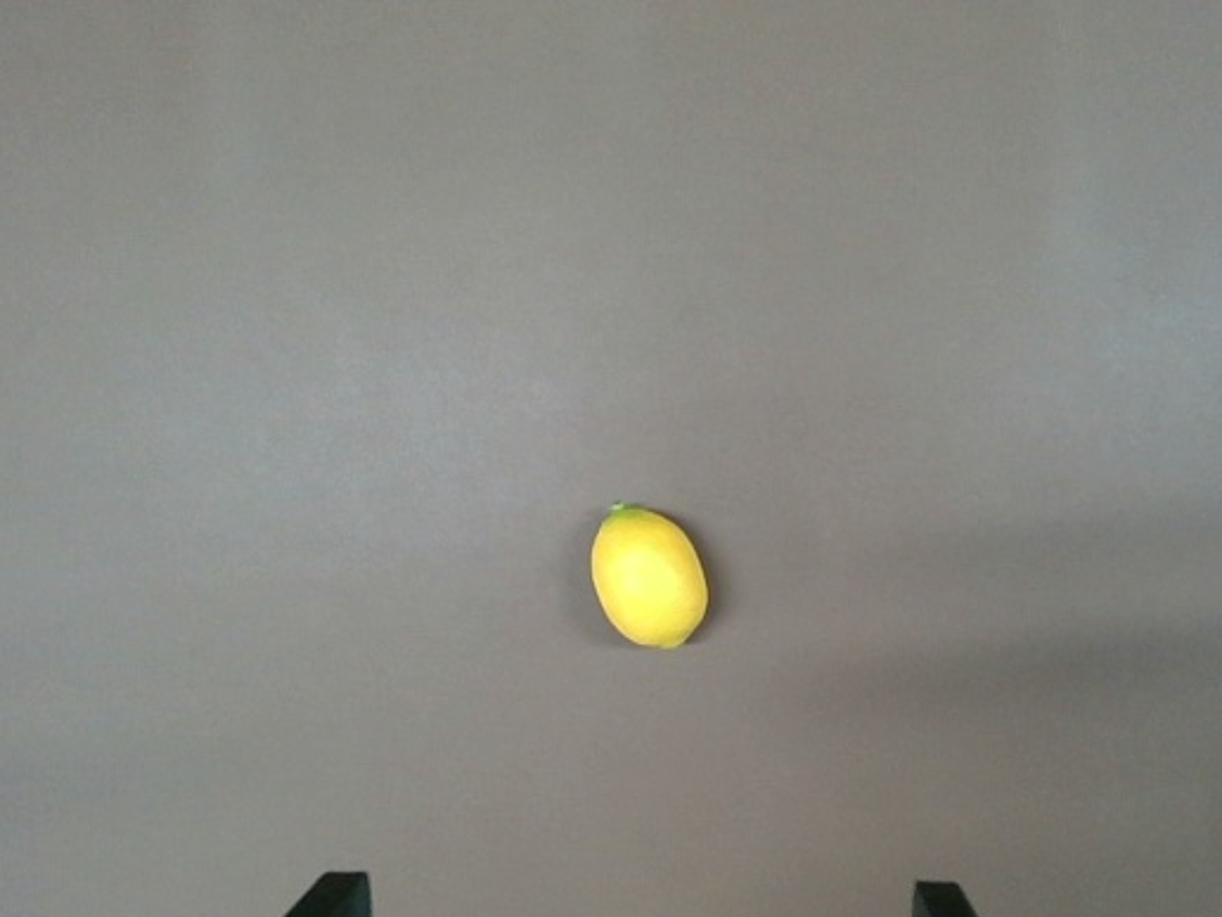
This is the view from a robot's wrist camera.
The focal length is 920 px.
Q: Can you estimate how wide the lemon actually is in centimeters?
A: About 6.5 cm
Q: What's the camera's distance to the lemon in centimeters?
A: About 52.9 cm
